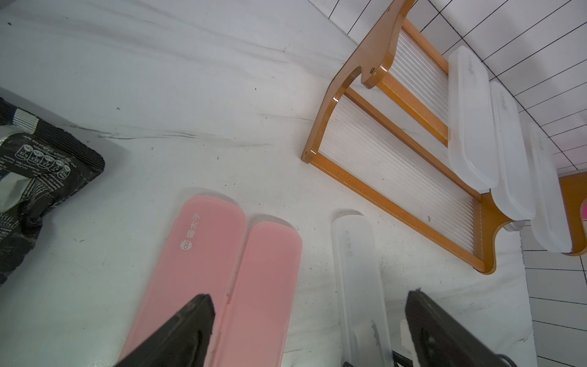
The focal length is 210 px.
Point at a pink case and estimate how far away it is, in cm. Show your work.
Position in the image: (196, 265)
Endpoints: (153, 272), (226, 302)
Apparent span = √((226 - 153)² + (302 - 272)²) = 79 px
Actual span ≈ 8.3 cm
Distance = focal length × actual span / apparent span = 210 × 8.3 / 79 = 22.1 cm
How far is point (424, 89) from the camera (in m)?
0.270
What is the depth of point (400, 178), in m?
0.432
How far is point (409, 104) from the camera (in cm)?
23.8
